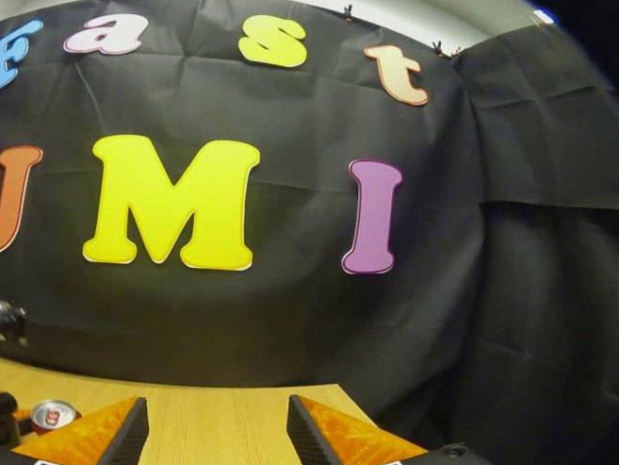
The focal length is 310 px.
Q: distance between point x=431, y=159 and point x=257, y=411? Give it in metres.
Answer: 0.888
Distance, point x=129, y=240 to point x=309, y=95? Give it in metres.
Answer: 0.610
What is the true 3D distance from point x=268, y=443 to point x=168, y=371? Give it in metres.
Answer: 0.316
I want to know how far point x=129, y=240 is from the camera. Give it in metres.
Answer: 0.548
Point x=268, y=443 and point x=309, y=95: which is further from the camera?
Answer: point x=309, y=95
